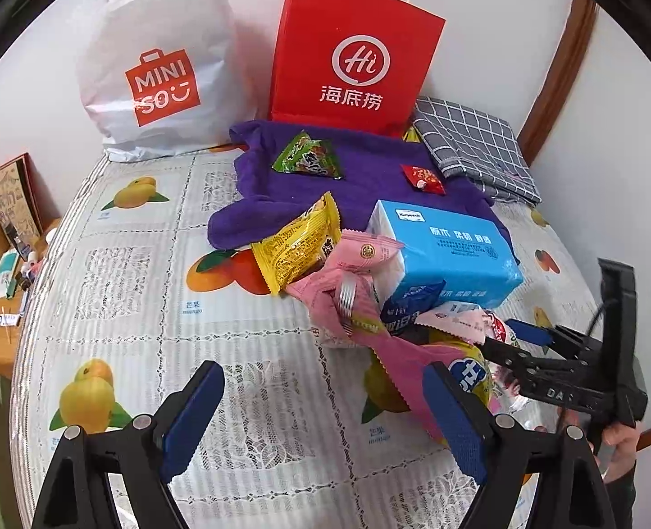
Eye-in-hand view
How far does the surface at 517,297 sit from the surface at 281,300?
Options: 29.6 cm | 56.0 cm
29.6 cm
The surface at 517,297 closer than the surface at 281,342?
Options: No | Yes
No
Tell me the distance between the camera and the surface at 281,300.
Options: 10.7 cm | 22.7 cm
22.7 cm
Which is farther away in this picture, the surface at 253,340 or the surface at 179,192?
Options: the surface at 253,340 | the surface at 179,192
the surface at 179,192
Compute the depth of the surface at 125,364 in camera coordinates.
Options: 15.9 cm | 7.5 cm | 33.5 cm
15.9 cm
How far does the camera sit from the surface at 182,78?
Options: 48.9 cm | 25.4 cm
25.4 cm
